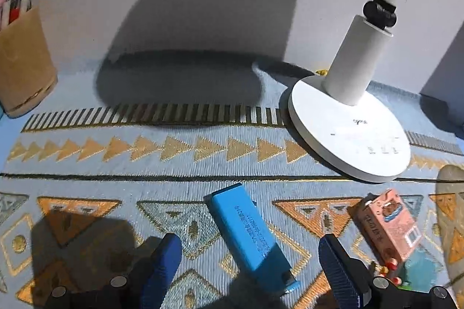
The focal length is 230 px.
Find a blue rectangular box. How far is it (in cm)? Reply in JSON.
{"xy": [252, 239], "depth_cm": 13.5}
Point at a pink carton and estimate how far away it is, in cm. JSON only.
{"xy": [390, 225], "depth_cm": 14.9}
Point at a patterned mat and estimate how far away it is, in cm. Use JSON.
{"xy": [103, 160], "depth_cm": 16.0}
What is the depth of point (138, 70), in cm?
23.0
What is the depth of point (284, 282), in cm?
12.3
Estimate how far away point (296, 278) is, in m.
0.14
